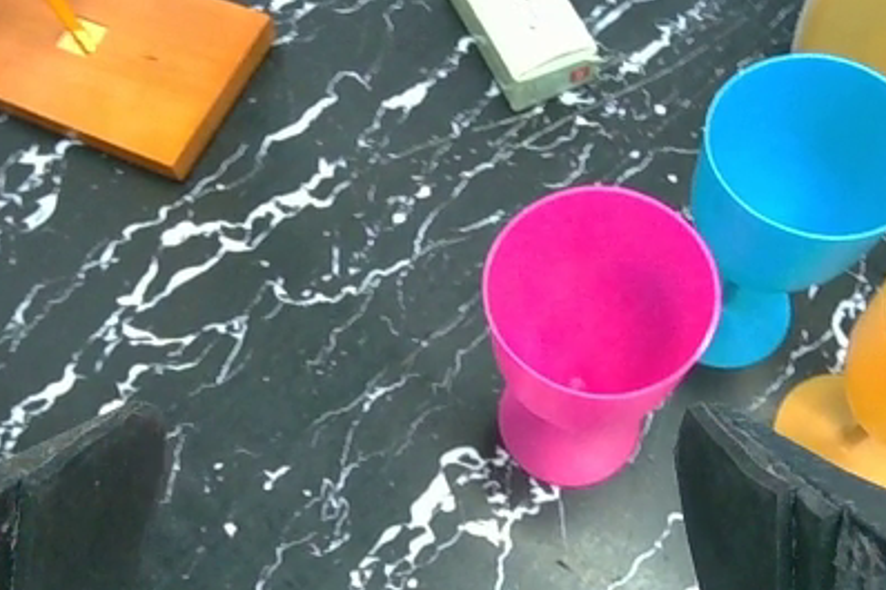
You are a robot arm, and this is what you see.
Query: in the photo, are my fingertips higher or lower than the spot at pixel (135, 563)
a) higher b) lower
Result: a) higher
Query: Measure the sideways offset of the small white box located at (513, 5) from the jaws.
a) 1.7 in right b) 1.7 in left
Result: a) 1.7 in right
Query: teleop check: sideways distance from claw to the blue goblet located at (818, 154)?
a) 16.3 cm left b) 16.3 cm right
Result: b) 16.3 cm right
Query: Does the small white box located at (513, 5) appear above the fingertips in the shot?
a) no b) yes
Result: b) yes
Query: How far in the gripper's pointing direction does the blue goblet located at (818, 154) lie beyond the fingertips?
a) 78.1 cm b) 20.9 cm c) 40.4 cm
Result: b) 20.9 cm
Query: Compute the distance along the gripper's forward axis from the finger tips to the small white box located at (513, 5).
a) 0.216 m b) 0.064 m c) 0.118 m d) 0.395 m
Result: d) 0.395 m
